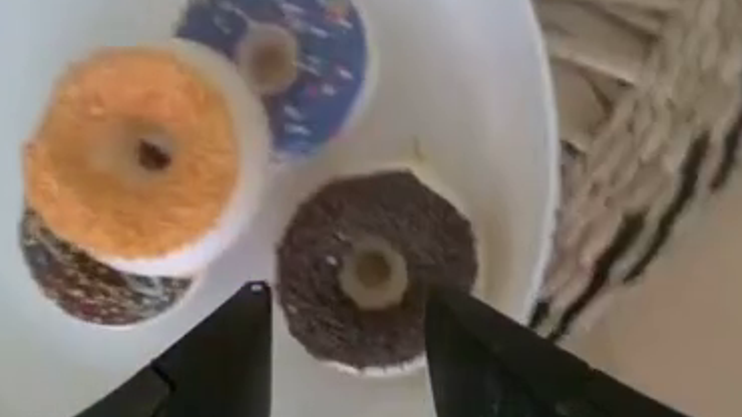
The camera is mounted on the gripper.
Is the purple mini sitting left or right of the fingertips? Easy: left.
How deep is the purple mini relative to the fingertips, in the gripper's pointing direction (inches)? Something like 2.3 inches.
